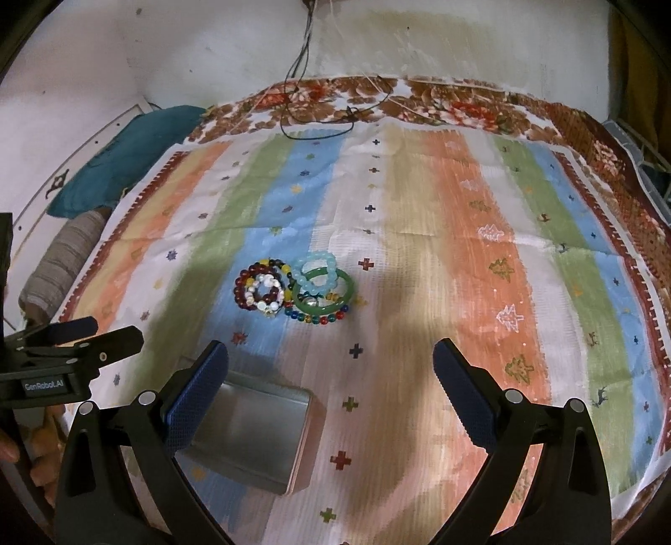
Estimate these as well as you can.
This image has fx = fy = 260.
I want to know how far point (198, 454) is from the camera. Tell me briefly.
The z-distance from the camera to point (198, 454) is 7.8 in.
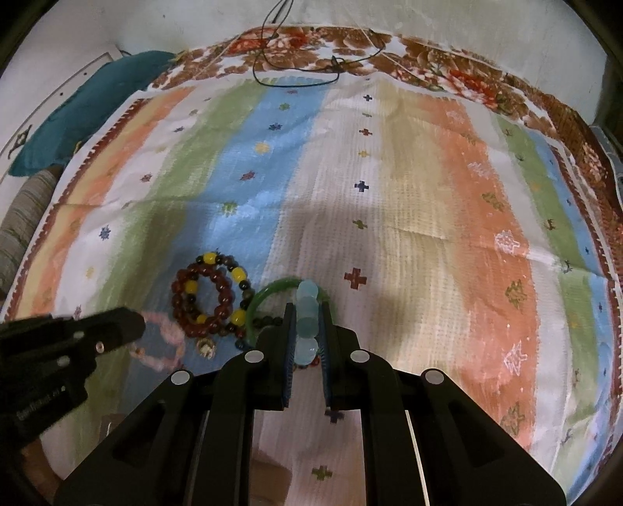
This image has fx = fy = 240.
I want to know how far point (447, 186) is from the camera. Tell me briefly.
The z-distance from the camera to point (447, 186) is 10.1 in.
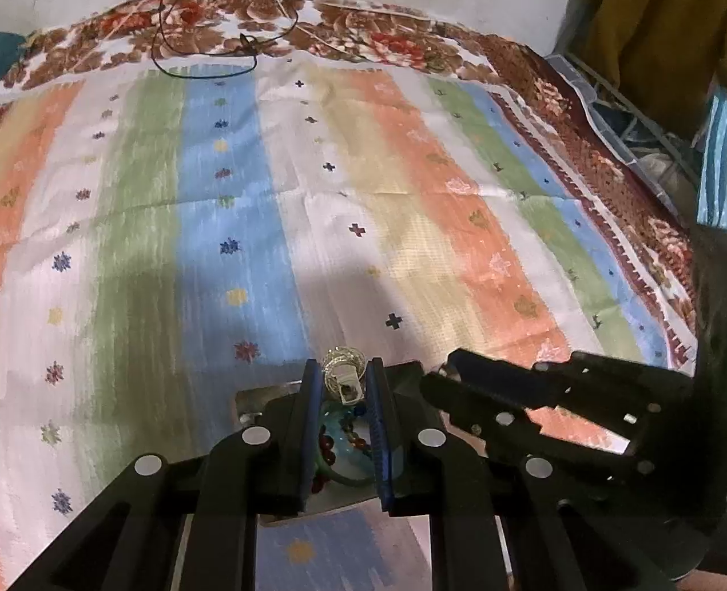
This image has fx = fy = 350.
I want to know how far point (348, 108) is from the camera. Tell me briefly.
The z-distance from the camera to point (348, 108) is 20.8 in.
